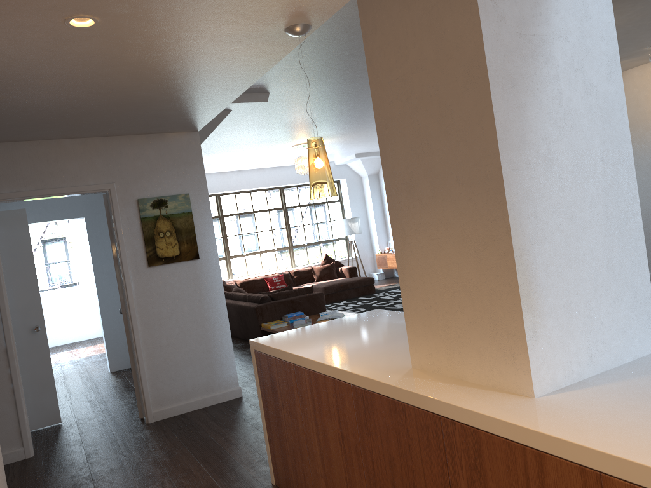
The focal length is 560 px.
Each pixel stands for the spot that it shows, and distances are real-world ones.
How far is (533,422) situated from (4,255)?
16.6 ft

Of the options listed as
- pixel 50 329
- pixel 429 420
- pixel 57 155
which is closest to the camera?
pixel 429 420

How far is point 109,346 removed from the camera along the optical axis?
7363mm

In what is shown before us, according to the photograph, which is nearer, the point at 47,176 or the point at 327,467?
the point at 327,467

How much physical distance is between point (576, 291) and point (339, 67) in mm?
4322

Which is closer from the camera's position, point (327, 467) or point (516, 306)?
point (516, 306)

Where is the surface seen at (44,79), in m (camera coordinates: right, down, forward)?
(-1.57, -0.92, 3.15)

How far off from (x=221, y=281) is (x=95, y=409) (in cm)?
190

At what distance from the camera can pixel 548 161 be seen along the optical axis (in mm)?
1704

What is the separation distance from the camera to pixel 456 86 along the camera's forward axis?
5.67 feet

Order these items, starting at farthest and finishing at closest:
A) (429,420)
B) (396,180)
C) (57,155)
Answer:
1. (57,155)
2. (396,180)
3. (429,420)

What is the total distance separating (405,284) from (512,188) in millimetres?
628

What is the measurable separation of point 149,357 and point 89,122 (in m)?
2.04

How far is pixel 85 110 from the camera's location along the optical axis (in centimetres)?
393

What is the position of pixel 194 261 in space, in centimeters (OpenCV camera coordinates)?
(-119, 16, 513)

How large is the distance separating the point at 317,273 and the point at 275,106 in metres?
5.57

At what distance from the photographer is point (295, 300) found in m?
7.75

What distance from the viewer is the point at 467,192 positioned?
175 cm

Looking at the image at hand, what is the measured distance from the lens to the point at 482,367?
1814mm

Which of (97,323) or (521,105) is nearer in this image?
(521,105)

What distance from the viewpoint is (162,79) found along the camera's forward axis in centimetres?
348

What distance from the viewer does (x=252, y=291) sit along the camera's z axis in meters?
11.4

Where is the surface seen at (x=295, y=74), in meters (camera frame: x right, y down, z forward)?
(-0.29, -1.68, 5.58)
